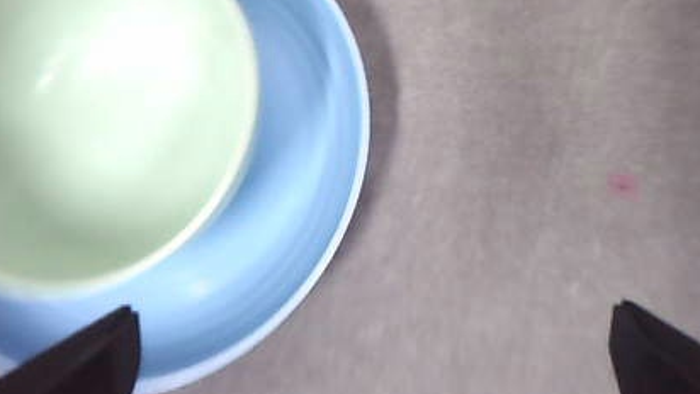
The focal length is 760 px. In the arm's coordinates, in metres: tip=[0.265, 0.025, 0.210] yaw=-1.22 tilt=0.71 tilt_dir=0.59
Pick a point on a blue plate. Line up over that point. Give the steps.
Blue plate: pixel (231, 284)
Going straight down, the gripper lands at: (469, 367)
Error right in the image ≈ -0.095 m
Error up in the image ≈ 0.032 m
Image right, in the arm's axes = (cos(yaw), sin(yaw)) = (cos(-1.22), sin(-1.22)) = (0.344, -0.939)
Image up, in the arm's axes = (-sin(yaw), cos(yaw)) = (0.939, 0.344)
Move = error right × image right + error up × image up = -0.095 × (0.344, -0.939) + 0.032 × (0.939, 0.344) = (-0.003, 0.100) m
New position = tip + move = (0.265, 0.025) + (-0.003, 0.100) = (0.262, 0.125) m
Length of the move = √((-0.003)² + 0.100²) = 0.100 m
Lined up before moving (within 0.02 m)? 0.100 ≥ 0.02, so no
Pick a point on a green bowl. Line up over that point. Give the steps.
Green bowl: pixel (77, 104)
Going straight down, the gripper lands at: (469, 367)
Error right in the image ≈ -0.169 m
Error up in the image ≈ 0.113 m
Image right, in the arm's axes = (cos(yaw), sin(yaw)) = (cos(-1.22), sin(-1.22)) = (0.344, -0.939)
Image up, in the arm's axes = (-sin(yaw), cos(yaw)) = (0.939, 0.344)
Move = error right × image right + error up × image up = -0.169 × (0.344, -0.939) + 0.113 × (0.939, 0.344) = (0.048, 0.198) m
New position = tip + move = (0.265, 0.025) + (0.048, 0.198) = (0.313, 0.223) m
Length of the move = √(0.048² + 0.198²) = 0.204 m
Lined up before moving (within 0.02 m)? 0.204 ≥ 0.02, so no
